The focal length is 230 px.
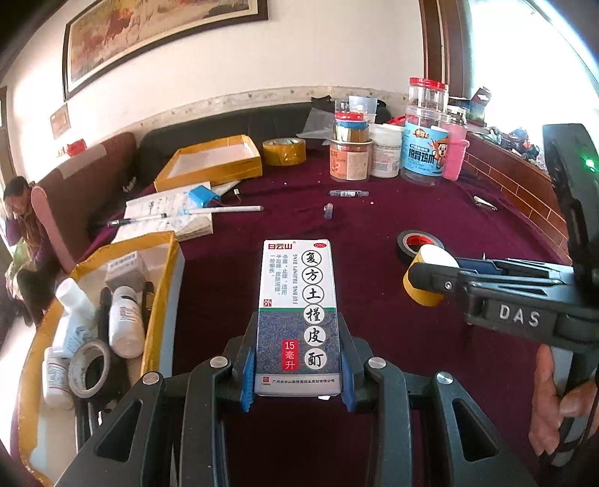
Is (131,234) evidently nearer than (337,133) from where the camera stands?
Yes

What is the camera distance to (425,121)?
33.7 cm

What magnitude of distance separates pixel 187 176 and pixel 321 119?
1.117 metres

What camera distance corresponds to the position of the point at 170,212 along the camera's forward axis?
1.157 ft

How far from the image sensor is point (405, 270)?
232mm

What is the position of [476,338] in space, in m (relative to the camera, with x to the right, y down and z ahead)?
(0.169, 0.075, 0.157)

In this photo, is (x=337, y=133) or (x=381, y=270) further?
(x=337, y=133)

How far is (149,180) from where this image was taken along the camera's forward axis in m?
1.304

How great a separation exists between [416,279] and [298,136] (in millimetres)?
1266

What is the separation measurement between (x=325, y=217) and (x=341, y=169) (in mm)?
143

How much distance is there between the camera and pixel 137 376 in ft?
0.457

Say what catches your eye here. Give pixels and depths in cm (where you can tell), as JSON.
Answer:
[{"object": "pen", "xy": [149, 218], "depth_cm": 34.0}, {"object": "black tape roll", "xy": [417, 245]}, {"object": "yellow tape roll", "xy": [283, 152], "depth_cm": 49.0}, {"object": "person", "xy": [26, 239]}, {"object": "dark red worktop", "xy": [374, 209], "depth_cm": 33.2}, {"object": "grey tape roll", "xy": [89, 369]}]

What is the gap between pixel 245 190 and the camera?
40.6 centimetres

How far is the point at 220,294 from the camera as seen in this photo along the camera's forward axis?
0.719ft

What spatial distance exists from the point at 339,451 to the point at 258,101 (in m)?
1.754

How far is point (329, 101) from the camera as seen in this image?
4.225ft

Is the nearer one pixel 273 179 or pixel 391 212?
pixel 391 212

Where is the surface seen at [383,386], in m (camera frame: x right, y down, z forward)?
(0.029, 0.042, 0.064)
